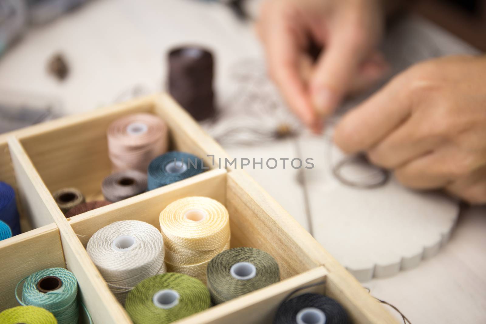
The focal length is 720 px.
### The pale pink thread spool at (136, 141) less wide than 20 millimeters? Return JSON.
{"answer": false}

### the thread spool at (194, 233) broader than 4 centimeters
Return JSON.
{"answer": false}

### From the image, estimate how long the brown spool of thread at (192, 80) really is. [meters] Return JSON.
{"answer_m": 0.045}

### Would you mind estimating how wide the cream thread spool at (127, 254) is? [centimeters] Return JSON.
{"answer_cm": 2.8}

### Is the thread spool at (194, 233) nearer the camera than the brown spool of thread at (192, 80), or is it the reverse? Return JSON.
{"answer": "thread spool"}

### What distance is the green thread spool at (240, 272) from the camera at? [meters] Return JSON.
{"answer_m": 0.282}

